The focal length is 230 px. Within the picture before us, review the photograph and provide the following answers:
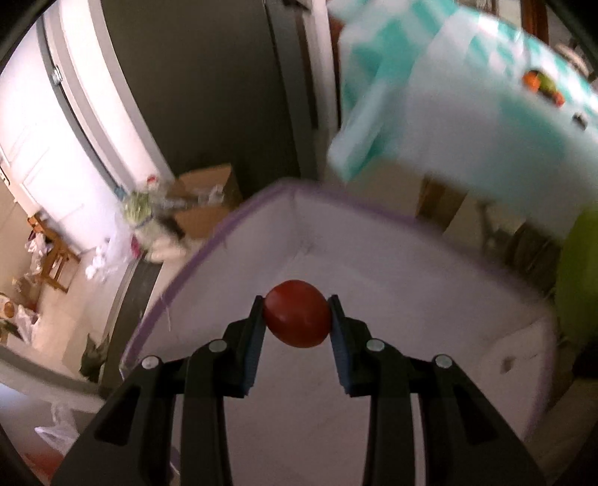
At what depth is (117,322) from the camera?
2.543 feet

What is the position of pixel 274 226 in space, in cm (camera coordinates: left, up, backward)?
(2.6, 2.1, -24.9)

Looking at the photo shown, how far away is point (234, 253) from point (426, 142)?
0.634ft

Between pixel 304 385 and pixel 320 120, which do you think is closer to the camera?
pixel 304 385

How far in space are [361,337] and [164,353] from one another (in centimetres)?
17.8

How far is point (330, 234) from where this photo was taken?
264mm

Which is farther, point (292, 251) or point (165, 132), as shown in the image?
point (165, 132)

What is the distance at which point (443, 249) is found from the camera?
178mm

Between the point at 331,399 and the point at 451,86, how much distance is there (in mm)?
302

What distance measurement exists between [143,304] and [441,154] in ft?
3.542

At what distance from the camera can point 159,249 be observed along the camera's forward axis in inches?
36.09

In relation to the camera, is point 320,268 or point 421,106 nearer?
point 421,106

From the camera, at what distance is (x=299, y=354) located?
0.802 feet

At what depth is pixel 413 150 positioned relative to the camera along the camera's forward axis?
13.8 cm

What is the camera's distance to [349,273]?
0.971 ft

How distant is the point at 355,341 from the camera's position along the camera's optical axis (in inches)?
3.44

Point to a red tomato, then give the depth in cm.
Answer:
(296, 313), 10.4 cm

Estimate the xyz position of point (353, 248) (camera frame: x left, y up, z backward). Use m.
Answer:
(-0.063, -0.003, -0.258)

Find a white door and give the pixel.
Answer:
(45,150)
